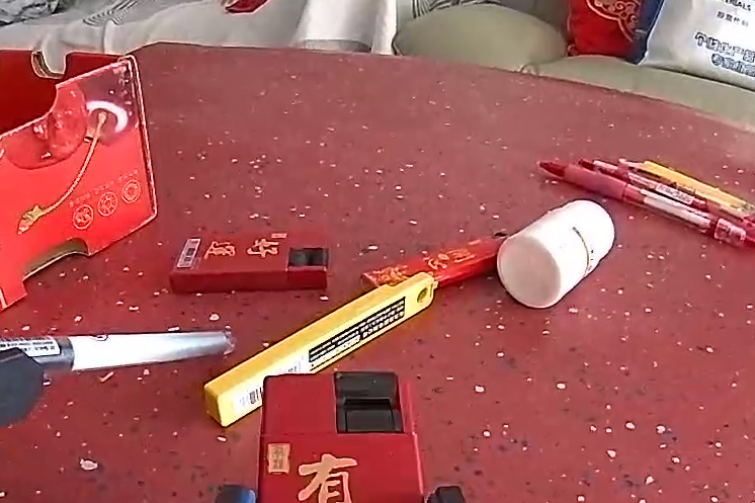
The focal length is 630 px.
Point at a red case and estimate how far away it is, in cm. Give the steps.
Position in the image: (271, 260)
Endpoints: (175, 263), (328, 260)
Size in pixels = sqrt((328 - 175)^2 + (263 - 260)^2) = 153 px
Actual size ≈ 6.7 cm
Depth = focal length * actual size / size in pixels = 630 * 6.7 / 153 = 27.6 cm
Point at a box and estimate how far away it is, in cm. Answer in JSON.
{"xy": [23, 164], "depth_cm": 23.8}
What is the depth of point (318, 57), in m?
0.588
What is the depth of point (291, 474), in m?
0.124
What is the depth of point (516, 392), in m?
0.218
